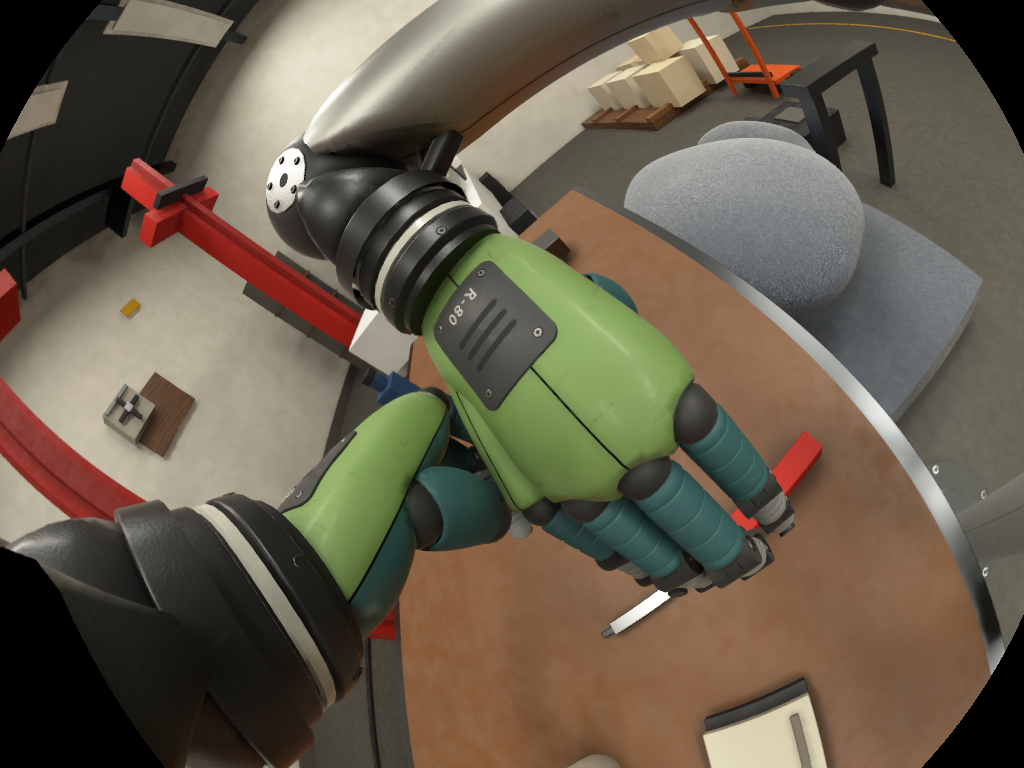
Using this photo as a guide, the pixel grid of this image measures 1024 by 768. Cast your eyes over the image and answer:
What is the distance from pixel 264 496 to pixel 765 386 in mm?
4857

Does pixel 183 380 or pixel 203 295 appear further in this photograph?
pixel 203 295

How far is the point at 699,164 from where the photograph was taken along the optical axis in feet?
3.356

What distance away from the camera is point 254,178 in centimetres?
391.8

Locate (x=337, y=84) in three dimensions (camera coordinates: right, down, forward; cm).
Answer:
(-274.4, -470.9, 331.6)

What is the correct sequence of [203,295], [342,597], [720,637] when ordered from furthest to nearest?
1. [203,295]
2. [720,637]
3. [342,597]

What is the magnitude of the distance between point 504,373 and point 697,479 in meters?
0.402

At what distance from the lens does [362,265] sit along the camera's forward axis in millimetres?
109

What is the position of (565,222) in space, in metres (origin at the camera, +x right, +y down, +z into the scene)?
(0.179, -0.539, 1.033)

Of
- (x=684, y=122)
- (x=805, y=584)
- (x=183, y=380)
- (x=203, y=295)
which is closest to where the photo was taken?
(x=805, y=584)

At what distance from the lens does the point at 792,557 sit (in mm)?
249

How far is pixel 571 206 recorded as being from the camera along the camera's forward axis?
3.509 feet

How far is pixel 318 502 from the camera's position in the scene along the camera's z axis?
2.85 inches

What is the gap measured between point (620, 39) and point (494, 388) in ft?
0.515

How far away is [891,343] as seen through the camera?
0.579m

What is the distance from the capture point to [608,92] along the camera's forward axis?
3.427 meters

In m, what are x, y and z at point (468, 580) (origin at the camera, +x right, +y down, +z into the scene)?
(-0.083, 0.376, 0.570)

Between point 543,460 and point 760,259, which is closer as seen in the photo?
point 543,460

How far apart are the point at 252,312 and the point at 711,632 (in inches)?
271.60

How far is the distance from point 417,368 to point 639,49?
14.576 ft

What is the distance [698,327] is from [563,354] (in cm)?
51.1

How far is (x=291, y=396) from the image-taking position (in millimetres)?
4663
